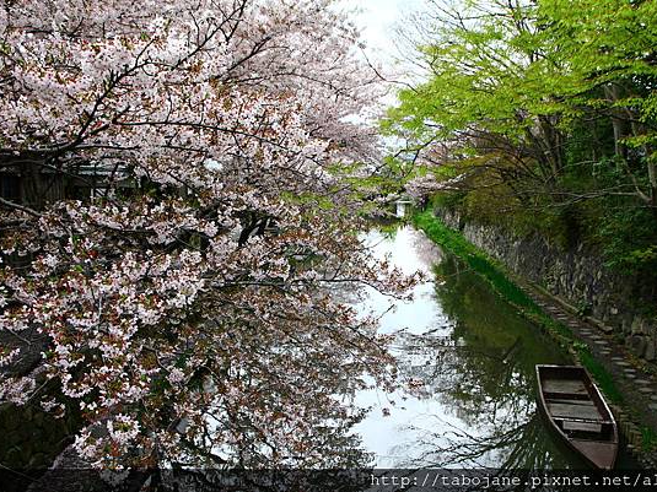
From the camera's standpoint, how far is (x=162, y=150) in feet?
13.8

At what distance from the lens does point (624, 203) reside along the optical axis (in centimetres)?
923

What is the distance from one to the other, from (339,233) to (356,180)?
2.01m

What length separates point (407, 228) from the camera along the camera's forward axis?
124ft

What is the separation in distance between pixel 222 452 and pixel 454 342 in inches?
258

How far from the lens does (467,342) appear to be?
11200mm

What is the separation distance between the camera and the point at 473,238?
23.6 metres

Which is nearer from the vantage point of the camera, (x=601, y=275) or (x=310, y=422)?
(x=310, y=422)

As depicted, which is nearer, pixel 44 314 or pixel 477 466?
pixel 44 314

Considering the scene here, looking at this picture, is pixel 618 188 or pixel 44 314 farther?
pixel 618 188

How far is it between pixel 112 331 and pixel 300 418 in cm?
294

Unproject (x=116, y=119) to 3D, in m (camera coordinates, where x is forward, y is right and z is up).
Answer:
(3.51, -1.47, 0.88)

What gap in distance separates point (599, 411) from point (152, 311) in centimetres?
600

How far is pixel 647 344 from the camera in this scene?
327 inches

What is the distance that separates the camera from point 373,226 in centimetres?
1136

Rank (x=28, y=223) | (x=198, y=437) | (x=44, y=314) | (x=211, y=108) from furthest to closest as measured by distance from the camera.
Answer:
(x=198, y=437), (x=28, y=223), (x=211, y=108), (x=44, y=314)

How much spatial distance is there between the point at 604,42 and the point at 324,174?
356 centimetres

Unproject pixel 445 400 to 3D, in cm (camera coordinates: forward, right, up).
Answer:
(844, 196, -260)

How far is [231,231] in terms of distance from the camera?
6.41 m

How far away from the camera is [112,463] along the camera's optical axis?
2.98 meters

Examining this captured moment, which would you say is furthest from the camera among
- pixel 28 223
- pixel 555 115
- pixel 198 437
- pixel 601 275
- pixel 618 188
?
pixel 555 115

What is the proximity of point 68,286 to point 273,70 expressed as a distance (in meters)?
5.64

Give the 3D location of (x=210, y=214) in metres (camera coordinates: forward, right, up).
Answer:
(6.15, -1.44, 0.39)
